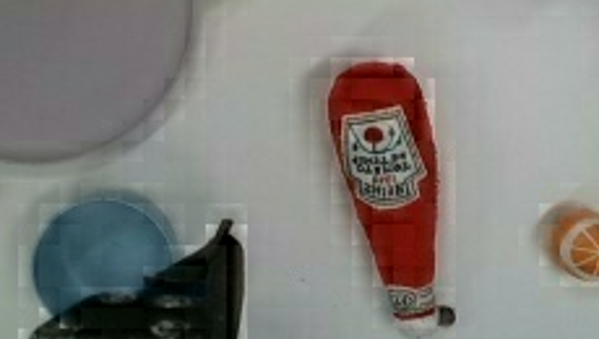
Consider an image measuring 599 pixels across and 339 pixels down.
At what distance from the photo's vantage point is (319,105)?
627 millimetres

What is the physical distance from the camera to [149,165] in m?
0.62

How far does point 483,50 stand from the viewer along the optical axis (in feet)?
2.08

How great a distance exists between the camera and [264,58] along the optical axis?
628 millimetres

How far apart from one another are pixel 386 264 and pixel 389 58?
0.16 m

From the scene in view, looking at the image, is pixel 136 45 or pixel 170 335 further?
pixel 136 45

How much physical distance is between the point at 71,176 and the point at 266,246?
0.16m

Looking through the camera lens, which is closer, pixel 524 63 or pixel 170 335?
pixel 170 335

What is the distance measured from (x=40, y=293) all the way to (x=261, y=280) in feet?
0.55

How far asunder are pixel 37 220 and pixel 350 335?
0.26 m

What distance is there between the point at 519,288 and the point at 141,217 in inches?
11.70

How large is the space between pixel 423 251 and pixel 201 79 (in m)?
0.21

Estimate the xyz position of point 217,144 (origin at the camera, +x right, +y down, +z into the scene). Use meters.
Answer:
(-0.064, -0.019, 0.627)

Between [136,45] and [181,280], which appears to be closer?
[181,280]

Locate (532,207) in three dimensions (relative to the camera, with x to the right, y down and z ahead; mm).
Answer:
(182, 29, 641)

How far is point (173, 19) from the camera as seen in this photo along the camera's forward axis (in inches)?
22.75

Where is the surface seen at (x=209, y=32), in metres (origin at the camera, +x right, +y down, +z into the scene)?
(-0.071, -0.108, 0.625)

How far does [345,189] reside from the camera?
2.070ft

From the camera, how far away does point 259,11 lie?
0.63 meters

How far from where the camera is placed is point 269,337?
0.64 meters

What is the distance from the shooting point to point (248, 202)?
2.059 ft
